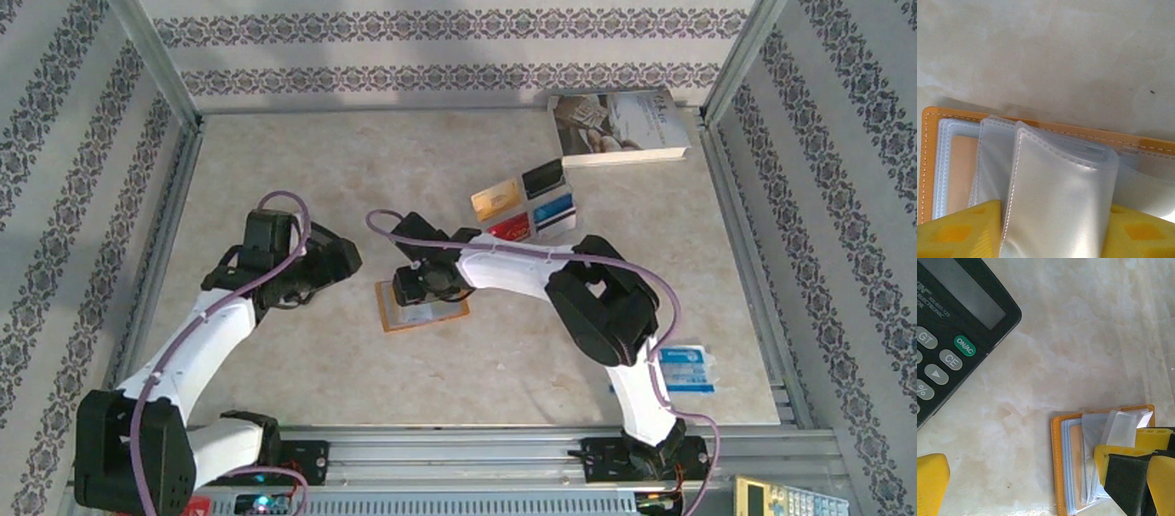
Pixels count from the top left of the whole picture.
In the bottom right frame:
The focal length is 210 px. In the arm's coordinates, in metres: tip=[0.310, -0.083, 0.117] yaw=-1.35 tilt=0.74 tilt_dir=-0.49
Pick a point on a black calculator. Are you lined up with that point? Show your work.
Black calculator: pixel (926, 339)
Where the gripper would land if lowered straight down: (986, 436)
Error right in the picture ≈ -0.050 m
Error up in the picture ≈ 0.072 m
Picture right, in the arm's axes = (cos(yaw), sin(yaw)) = (cos(-1.35), sin(-1.35)) = (0.219, -0.976)
Picture up, in the arm's axes = (-sin(yaw), cos(yaw)) = (0.976, 0.219)
Move = error right × picture right + error up × picture up = -0.050 × (0.219, -0.976) + 0.072 × (0.976, 0.219) = (0.059, 0.065) m
Goal = tip + move = (0.310, -0.083) + (0.059, 0.065) = (0.369, -0.018) m
Length of the move = √(0.059² + 0.065²) = 0.088 m
Lined up (within 0.02 m)? 0.088 ≥ 0.02, so no
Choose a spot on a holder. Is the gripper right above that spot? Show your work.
Holder: pixel (1066, 468)
Where the gripper would land if lowered straight down: (986, 436)
Error right in the picture ≈ 0.077 m
Error up in the picture ≈ -0.035 m
Picture right, in the arm's axes = (cos(yaw), sin(yaw)) = (cos(-1.35), sin(-1.35)) = (0.219, -0.976)
Picture up, in the arm's axes = (-sin(yaw), cos(yaw)) = (0.976, 0.219)
Move = error right × picture right + error up × picture up = 0.077 × (0.219, -0.976) + (-0.035) × (0.976, 0.219) = (-0.017, -0.083) m
Goal = tip + move = (0.310, -0.083) + (-0.017, -0.083) = (0.293, -0.166) m
Length of the move = √((-0.017)² + (-0.083)²) = 0.085 m
Lined up (within 0.02 m)? 0.085 ≥ 0.02, so no
